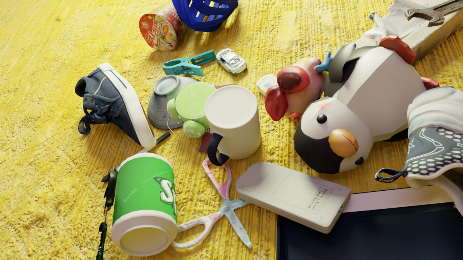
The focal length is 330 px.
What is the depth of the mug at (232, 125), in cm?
51.5
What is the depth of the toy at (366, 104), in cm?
47.0
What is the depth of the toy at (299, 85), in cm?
52.8
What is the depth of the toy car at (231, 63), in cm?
68.9
